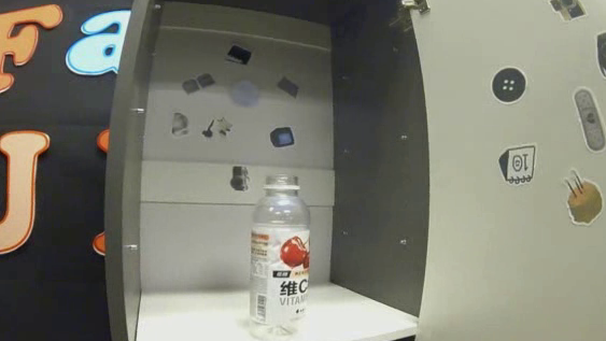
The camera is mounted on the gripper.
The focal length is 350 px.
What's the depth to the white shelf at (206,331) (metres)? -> 0.337 metres.
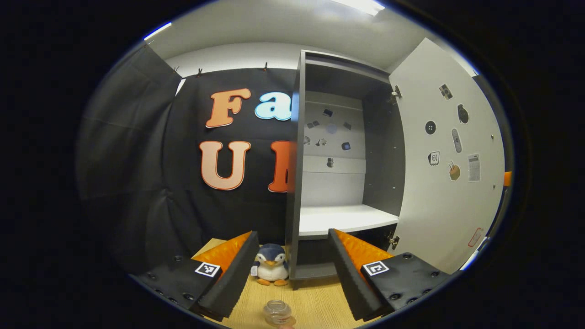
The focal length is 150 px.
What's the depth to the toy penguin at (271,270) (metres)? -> 0.402 metres.
